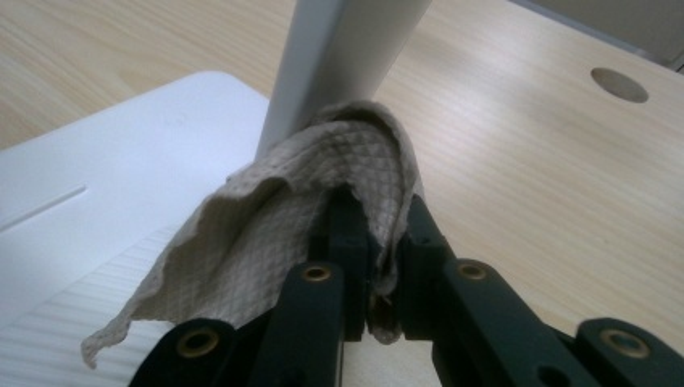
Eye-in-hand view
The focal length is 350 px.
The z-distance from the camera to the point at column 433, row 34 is 0.30 meters.
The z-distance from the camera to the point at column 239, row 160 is 0.15 meters.
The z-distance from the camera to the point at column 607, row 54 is 0.34 meters.
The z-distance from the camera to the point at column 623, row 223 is 0.20 meters.
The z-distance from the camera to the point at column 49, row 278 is 0.11 meters.
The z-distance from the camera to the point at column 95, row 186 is 0.14 meters.
